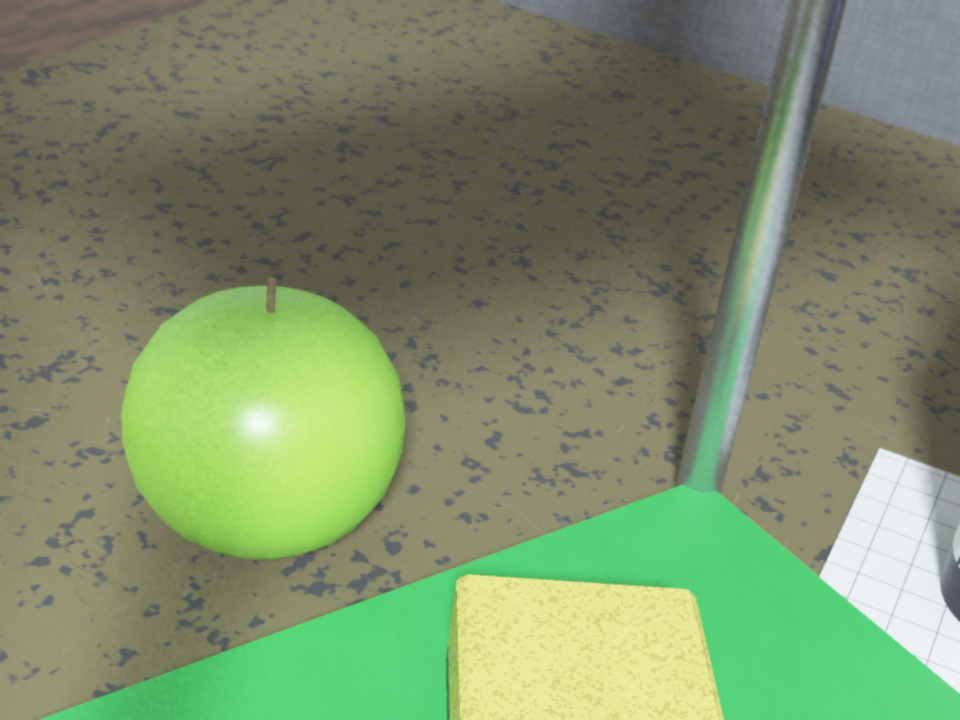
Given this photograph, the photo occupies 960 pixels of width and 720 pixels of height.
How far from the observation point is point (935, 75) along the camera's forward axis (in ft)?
2.617

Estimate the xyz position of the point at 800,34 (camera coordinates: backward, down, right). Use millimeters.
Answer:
(-401, -88, 87)

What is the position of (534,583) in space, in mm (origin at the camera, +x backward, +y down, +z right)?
(-389, 59, 14)

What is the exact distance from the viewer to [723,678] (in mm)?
411

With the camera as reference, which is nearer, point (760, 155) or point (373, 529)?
point (760, 155)

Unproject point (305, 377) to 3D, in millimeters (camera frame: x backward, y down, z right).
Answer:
(-402, 5, -48)

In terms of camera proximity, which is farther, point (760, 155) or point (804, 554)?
point (804, 554)

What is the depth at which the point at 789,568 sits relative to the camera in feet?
1.495

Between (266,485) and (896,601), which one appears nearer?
(266,485)

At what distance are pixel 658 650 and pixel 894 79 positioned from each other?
525 mm

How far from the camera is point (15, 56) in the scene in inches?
98.31

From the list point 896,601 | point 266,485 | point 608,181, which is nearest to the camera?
point 266,485

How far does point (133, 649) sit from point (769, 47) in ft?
1.864

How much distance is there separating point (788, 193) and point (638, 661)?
145 mm

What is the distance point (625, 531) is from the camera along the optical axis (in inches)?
18.17

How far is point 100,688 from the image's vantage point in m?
0.392

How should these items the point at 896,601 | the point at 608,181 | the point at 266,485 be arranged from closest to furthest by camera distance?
the point at 266,485 < the point at 896,601 < the point at 608,181

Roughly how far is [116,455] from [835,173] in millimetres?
409

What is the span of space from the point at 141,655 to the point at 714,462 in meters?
0.190

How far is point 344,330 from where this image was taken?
0.421 m

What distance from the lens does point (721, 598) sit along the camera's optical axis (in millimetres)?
440

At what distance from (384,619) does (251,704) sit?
4.9cm

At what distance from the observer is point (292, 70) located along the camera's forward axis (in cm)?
76.4
